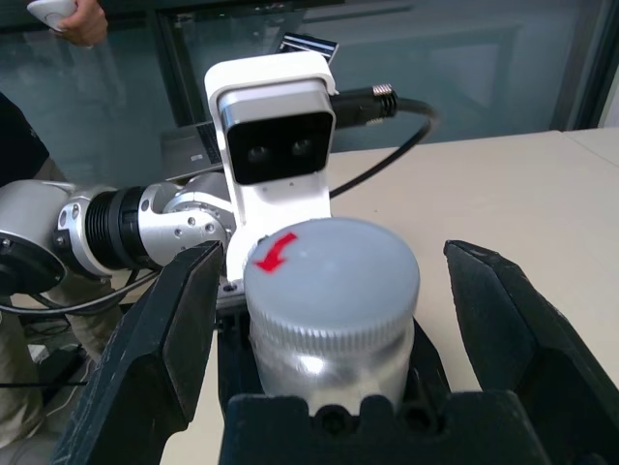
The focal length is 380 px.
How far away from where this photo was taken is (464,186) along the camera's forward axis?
0.535 meters

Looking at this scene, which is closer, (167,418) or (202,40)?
(167,418)

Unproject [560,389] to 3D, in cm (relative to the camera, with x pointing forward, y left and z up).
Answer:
(7.3, -5.0, -3.1)

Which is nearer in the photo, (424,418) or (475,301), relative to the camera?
(424,418)

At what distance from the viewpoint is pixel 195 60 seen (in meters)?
0.957

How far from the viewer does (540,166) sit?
1.845ft

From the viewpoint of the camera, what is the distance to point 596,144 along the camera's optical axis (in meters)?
0.605

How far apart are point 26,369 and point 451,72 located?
1.169 meters

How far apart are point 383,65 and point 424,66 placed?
11.1 centimetres

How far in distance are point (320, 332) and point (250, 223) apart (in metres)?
0.103

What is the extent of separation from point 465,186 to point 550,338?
499 mm

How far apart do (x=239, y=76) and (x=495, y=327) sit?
0.129 meters

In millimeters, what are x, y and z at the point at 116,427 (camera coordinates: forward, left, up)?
(68, 34, -35)

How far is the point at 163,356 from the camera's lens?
0.080 metres

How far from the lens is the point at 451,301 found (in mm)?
352

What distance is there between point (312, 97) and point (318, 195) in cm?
5.2

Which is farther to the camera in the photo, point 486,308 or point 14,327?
point 14,327

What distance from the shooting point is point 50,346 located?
1153 mm

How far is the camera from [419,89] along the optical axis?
105.1cm

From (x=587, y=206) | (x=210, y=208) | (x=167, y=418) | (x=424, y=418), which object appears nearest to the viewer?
(x=424, y=418)

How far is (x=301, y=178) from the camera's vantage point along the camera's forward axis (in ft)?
0.587

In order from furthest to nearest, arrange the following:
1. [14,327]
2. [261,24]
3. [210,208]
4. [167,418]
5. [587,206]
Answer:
[261,24], [14,327], [587,206], [210,208], [167,418]

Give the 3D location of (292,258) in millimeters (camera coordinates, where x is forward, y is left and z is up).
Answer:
(120, 3, -8)
